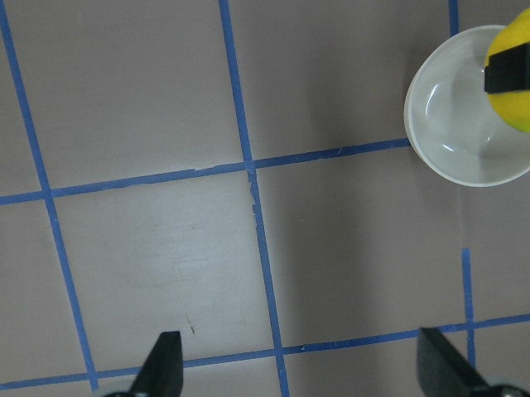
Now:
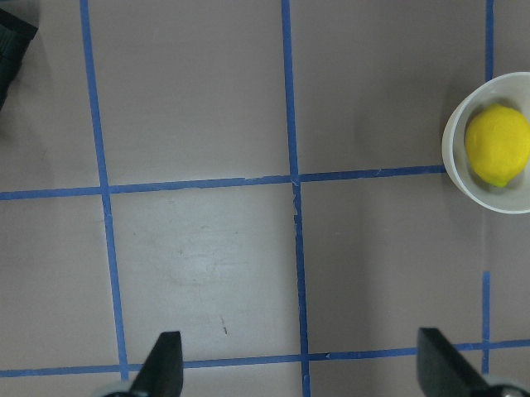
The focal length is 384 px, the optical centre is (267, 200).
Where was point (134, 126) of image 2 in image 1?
[69, 122]
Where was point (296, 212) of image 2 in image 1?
[254, 202]
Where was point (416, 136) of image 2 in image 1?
[378, 108]
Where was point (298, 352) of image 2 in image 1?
[271, 347]
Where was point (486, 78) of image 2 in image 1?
[450, 35]
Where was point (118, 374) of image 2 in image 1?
[87, 382]
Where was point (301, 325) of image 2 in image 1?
[271, 319]
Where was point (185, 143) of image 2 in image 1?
[127, 136]
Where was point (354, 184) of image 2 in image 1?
[313, 165]
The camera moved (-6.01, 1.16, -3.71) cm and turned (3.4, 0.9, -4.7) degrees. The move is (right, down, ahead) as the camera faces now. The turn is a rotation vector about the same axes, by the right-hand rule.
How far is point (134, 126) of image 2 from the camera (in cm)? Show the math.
In image 1: (69, 122)
Lens distortion: small
Corrected for the turn = (69, 122) rotated by (-3.4, -0.9, 4.7) degrees = (70, 129)
Shift in x = 70 − 134 = -64 px
Pixels from centre = 70 − 267 = -197 px
Depth = (focal length × move right − pixels from centre × move ahead) ÷ shift = (384 × (-6.01) − (-197) × (-3.71)) ÷ (-64) = (-2307.84 − 730.87) ÷ (-64) = -3038.71 ÷ (-64) = 47.5 cm
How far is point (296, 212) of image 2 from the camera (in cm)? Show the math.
In image 1: (254, 202)
Lens distortion: small
Corrected for the turn = (254, 202) rotated by (-3.4, -0.9, 4.7) degrees = (247, 223)
Shift in x = 247 − 296 = -49 px
Pixels from centre = 247 − 267 = -20 px
Depth = (focal length × move right − pixels from centre × move ahead) ÷ shift = (384 × (-6.01) − (-20) × (-3.71)) ÷ (-49) = (-2307.84 − 74.2) ÷ (-49) = -2382.04 ÷ (-49) = 48.6 cm
